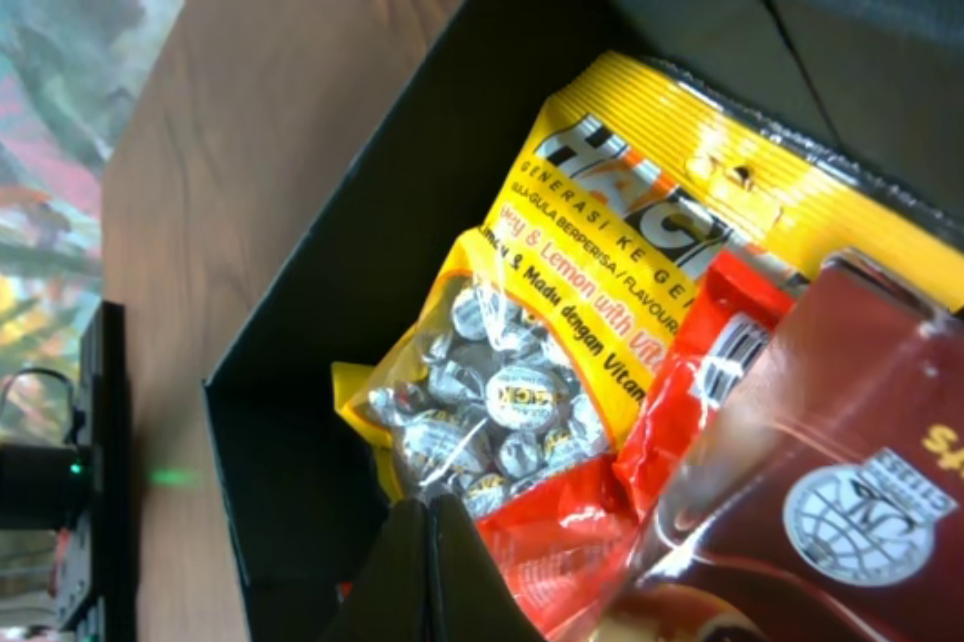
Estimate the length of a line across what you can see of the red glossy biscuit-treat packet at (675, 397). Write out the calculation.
Real span ≈ 5.4 cm
Edge pixels: (621, 477), (759, 274)
Span in pixels = √((759 − 621)² + (477 − 274)²) = 245 px
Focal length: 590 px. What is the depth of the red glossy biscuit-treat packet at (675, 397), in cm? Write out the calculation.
Depth = focal length × real span / span in pixels = 590 × 5.4 / 245 = 13.0 cm
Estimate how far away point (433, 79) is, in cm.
17.1
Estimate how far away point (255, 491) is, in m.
0.19
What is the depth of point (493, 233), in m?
0.18
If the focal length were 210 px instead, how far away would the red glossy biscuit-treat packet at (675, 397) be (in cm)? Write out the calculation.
Depth = focal length × real span / span in pixels = 210 × 5.4 / 245 = 4.6 cm
